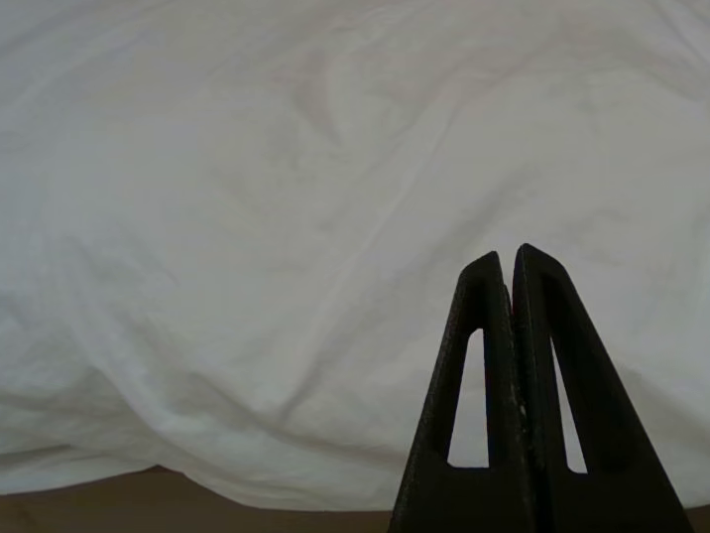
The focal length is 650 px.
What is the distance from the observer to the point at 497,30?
507 millimetres

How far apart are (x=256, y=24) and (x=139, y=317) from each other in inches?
12.78

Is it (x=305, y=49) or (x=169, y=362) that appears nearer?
(x=169, y=362)

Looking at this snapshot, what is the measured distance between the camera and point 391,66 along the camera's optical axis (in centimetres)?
50.3

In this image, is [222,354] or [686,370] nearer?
[686,370]

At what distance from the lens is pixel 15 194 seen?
18.77 inches

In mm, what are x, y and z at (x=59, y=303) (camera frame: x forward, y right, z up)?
(435, -183, -24)

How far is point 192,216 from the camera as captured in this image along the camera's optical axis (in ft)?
1.426

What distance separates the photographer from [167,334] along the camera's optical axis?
16.17 inches

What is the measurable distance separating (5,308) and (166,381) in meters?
0.119

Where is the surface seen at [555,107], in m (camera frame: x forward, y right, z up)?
(0.418, 0.135, 0.106)

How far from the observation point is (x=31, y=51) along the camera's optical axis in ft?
2.186

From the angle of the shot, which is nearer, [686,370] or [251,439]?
[686,370]

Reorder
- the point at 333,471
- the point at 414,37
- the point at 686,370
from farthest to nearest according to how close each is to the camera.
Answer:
the point at 414,37 > the point at 333,471 > the point at 686,370

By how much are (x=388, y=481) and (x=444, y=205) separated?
0.173m

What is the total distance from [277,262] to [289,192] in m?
0.055

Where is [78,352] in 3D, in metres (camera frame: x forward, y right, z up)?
(0.432, -0.171, -0.055)

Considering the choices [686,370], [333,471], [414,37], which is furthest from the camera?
[414,37]

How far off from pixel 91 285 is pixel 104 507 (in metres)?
0.493

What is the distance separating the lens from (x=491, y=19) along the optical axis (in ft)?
1.696

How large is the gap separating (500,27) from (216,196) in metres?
0.260

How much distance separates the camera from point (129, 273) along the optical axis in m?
0.426

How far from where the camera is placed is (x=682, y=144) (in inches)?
14.93
